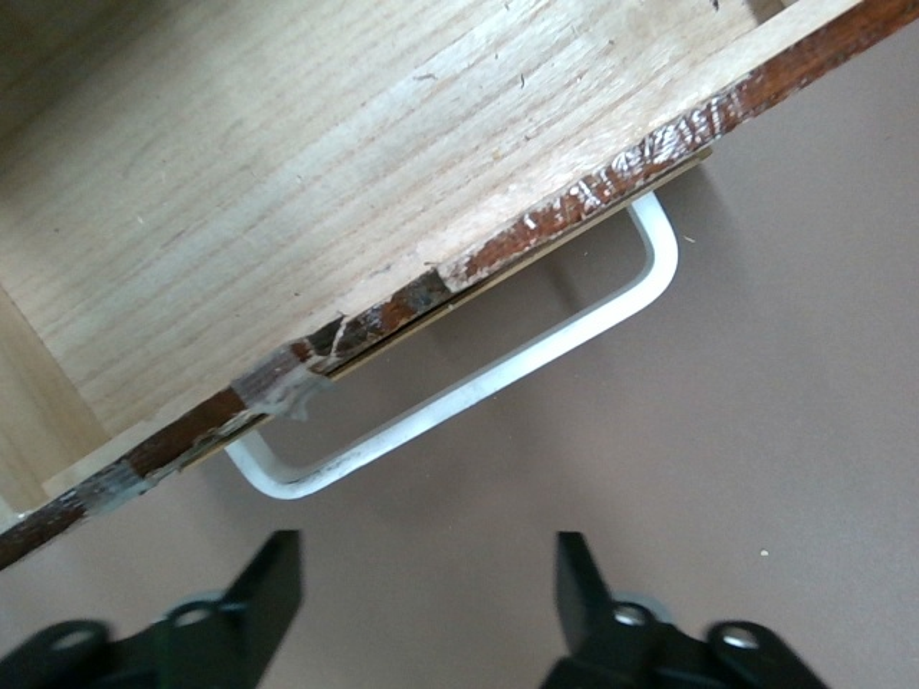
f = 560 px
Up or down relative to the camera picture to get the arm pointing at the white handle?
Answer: Up
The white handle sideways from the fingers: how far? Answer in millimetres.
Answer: Left by 65 mm
